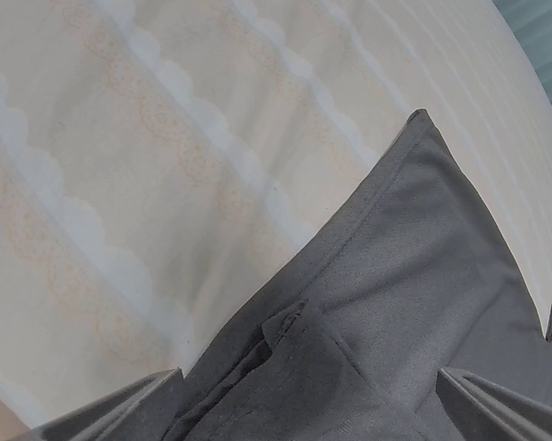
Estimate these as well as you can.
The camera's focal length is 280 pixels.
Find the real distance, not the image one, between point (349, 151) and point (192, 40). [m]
Best guess: 0.116 m.
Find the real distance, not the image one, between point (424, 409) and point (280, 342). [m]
Best guess: 0.132 m.
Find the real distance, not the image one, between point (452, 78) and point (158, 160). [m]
Best guess: 0.334 m.
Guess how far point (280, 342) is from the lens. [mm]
It's 126 mm away.
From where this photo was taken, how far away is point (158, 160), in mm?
It's about 123 mm away.
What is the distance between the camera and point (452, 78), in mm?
Roughly 271 mm from the viewpoint.
